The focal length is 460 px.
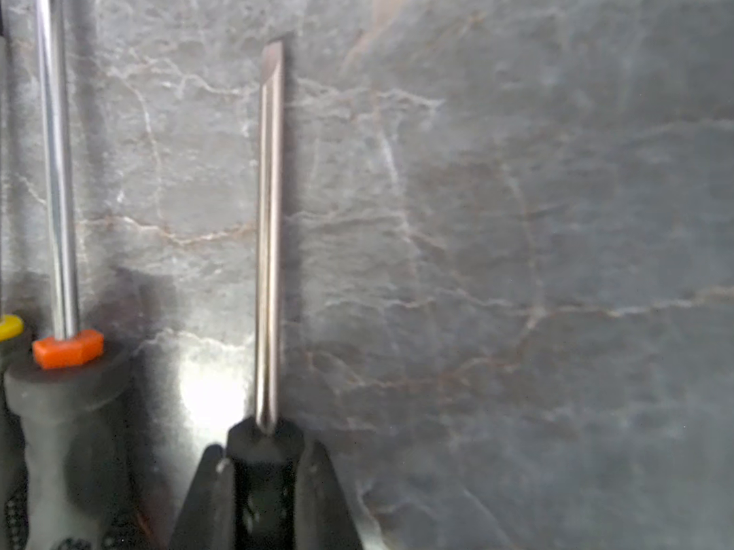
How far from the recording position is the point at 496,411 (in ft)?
0.310

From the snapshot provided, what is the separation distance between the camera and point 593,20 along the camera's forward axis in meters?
0.078

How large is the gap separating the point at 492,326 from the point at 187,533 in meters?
0.060

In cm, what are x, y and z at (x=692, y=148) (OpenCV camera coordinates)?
(4.7, -1.9, 8.1)

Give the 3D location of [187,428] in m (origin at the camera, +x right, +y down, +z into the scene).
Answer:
(-0.042, 0.033, 0.104)

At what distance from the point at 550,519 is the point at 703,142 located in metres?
0.064

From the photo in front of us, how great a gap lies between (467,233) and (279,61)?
0.149ft

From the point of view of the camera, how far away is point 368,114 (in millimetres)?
84

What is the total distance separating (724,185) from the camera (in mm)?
82

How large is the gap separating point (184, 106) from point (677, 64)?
83 millimetres

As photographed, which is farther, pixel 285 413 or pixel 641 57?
pixel 285 413

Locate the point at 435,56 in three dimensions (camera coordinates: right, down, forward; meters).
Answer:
(0.011, -0.035, 0.081)

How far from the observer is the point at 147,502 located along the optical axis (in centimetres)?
11.0

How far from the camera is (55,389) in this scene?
0.263 feet

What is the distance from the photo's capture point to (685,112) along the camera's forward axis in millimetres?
80

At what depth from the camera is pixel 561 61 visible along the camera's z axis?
80 mm

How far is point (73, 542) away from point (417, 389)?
0.075 meters

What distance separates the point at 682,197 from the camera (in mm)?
83
